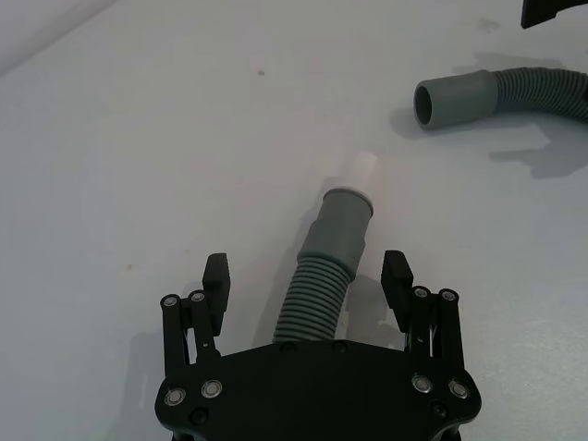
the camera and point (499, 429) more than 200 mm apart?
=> No.
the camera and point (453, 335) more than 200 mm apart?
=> No.
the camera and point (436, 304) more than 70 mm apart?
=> Yes.
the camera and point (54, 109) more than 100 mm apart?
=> Yes.
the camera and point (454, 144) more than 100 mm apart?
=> Yes.
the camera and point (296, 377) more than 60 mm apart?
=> Yes.
